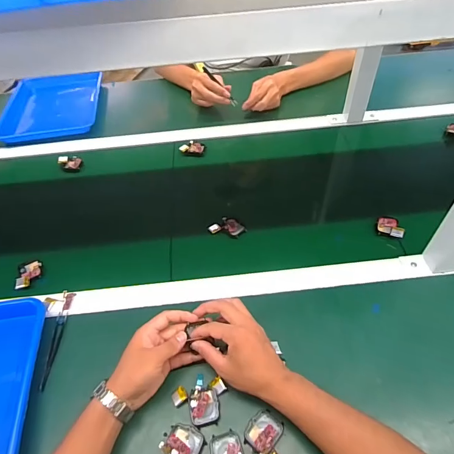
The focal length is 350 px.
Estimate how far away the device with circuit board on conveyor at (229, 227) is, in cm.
67.0
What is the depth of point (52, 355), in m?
0.53
